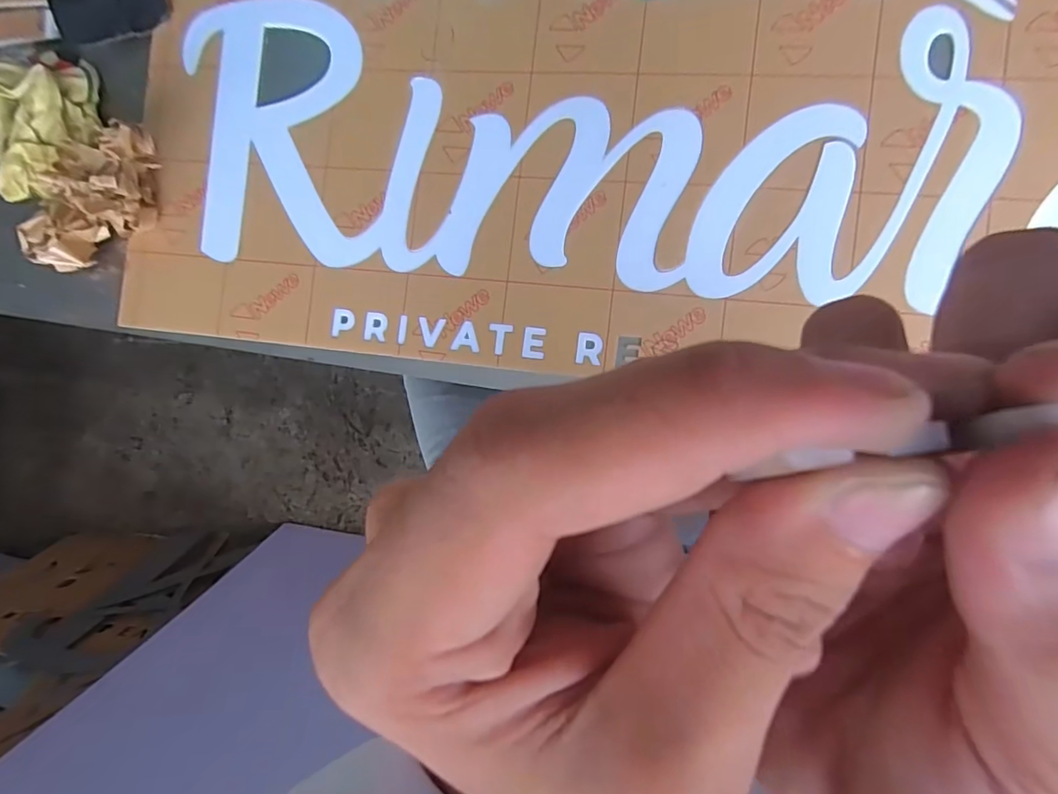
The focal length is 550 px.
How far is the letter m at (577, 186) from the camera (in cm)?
50.8
